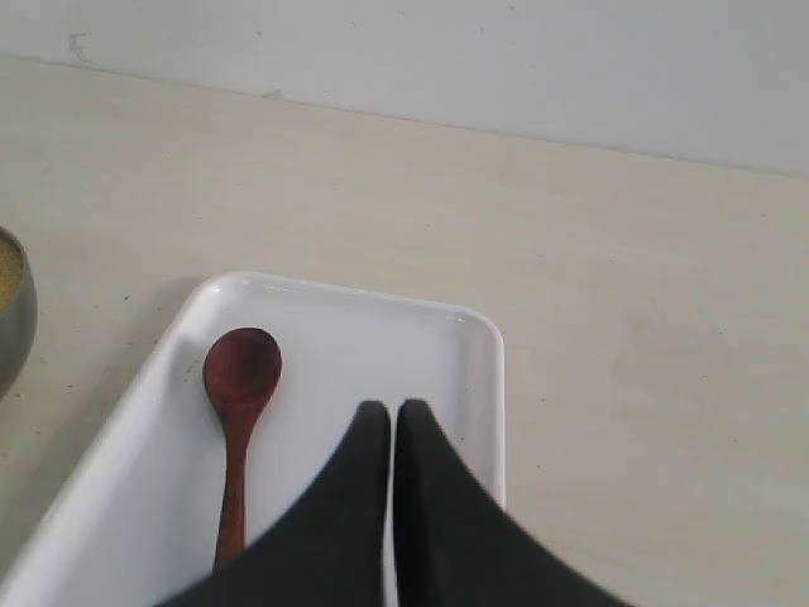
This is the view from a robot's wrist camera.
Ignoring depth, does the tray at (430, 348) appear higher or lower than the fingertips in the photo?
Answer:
Higher
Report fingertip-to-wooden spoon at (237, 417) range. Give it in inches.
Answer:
8.6 inches
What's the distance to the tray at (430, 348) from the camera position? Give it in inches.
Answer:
15.3 inches
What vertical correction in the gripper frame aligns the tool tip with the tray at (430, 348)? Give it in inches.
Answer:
4.1 inches down
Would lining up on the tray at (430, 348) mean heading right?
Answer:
Yes
